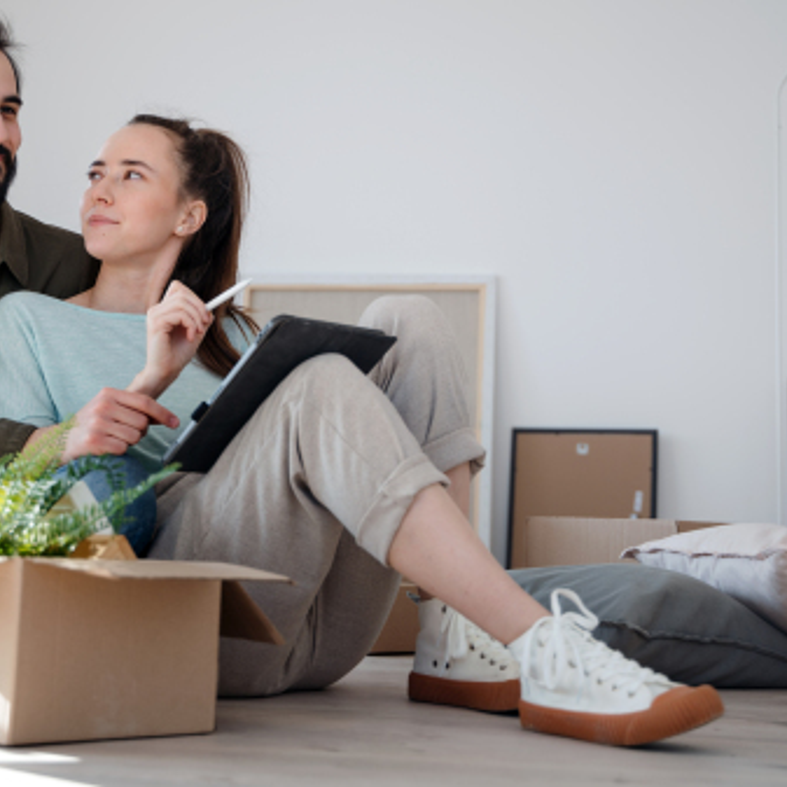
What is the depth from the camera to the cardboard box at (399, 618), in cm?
258.2
